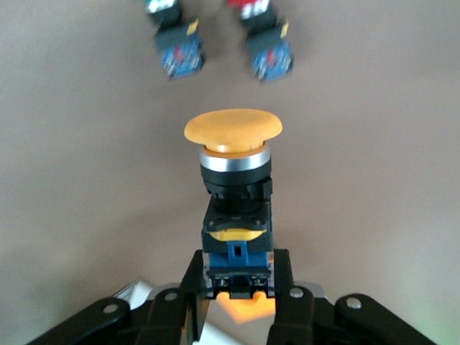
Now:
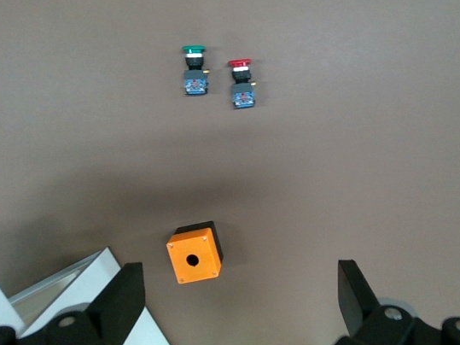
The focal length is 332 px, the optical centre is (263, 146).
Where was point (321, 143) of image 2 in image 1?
[413, 97]
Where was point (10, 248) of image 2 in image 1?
[29, 298]
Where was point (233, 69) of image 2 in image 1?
[241, 12]
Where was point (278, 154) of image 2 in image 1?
[344, 129]
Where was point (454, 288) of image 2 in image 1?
out of view
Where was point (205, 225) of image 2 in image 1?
hidden
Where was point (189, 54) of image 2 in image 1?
[151, 5]
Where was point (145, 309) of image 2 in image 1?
[208, 325]
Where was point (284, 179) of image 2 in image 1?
[358, 160]
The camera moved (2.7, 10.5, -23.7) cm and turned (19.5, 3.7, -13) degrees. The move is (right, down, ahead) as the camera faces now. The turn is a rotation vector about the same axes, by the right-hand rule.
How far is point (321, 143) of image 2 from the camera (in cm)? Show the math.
Same point in image 1: (413, 97)
Lens distortion: small
Without the rotation = (413, 97) rotated by (-19.5, -3.7, 13) degrees = (385, 243)
Shift in y = 243 - 143 = 100 px
Pixels from centre = 243 - 146 = 97 px
Depth = (focal length * move down - pixels from centre * move ahead) / shift = (332 * 10.5 - 97 * (-23.7)) / 100 = (3486 - (-2298.9)) / 100 = 5784.9 / 100 = 57.8 cm
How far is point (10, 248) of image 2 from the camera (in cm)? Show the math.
Same point in image 1: (29, 298)
Lens distortion: small
Without the rotation = (29, 298) rotated by (-19.5, -3.7, 13) degrees = (-118, 397)
Shift in y = 397 - 248 = 149 px
Pixels from centre = 397 - 146 = 251 px
Depth = (focal length * move down - pixels from centre * move ahead) / shift = (332 * 10.5 - 251 * (-23.7)) / 149 = (3486 - (-5948.7)) / 149 = 9434.7 / 149 = 63.3 cm
